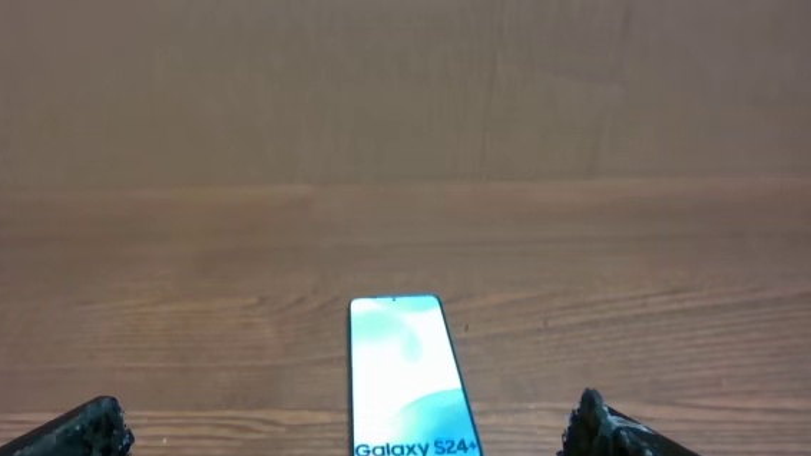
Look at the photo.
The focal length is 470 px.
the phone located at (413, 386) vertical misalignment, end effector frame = down 14cm
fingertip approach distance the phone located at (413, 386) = 17cm
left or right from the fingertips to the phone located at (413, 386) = right
